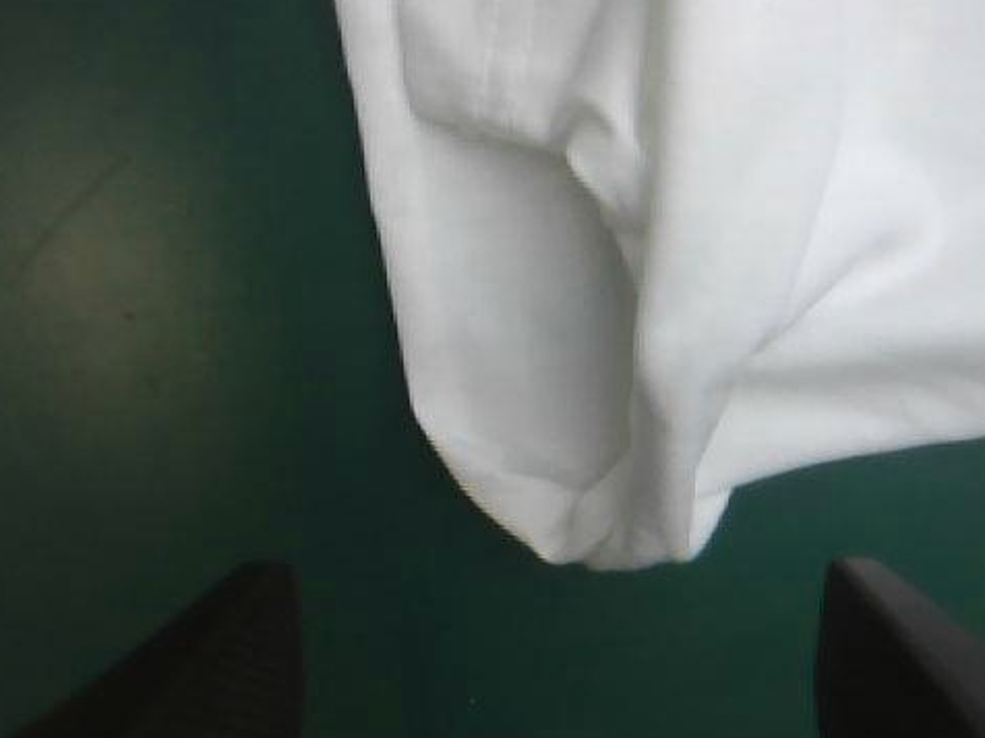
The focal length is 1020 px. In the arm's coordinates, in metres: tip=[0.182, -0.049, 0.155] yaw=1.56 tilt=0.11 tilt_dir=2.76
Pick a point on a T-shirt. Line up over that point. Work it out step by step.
T-shirt: at (748, 199)
Going straight down, the gripper lands at: (548, 419)
Gap right in the picture ≈ 0.033 m
Gap up in the picture ≈ 0.043 m
Picture right, in the arm's axes = (cos(yaw), sin(yaw)) = (cos(1.56), sin(1.56)) = (0.011, 1.000)
Picture up, in the arm's axes = (-sin(yaw), cos(yaw)) = (-1.000, 0.011)
Move = gap right * picture right + gap up * picture up = 0.033 * (0.011, 1.000) + 0.043 * (-1.000, 0.011) = (-0.043, 0.033) m
Goal = tip + move = (0.182, -0.049) + (-0.043, 0.033) = (0.139, -0.016) m
Length of the move = sqrt((-0.043)^2 + 0.033^2) = 0.054 m
Lined up before the move (within 0.02 m)? 0.054 >= 0.02, so no
